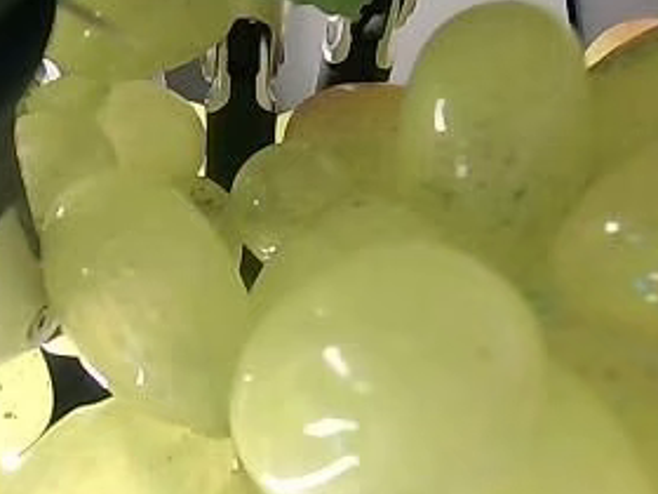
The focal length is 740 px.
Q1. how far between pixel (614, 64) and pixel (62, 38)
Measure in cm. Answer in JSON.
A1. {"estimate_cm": 7.0}

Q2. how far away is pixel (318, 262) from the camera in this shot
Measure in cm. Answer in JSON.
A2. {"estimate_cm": 8.6}

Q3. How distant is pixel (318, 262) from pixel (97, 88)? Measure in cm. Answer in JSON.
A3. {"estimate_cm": 4.7}

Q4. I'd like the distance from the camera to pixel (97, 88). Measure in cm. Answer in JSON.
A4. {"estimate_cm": 10.8}

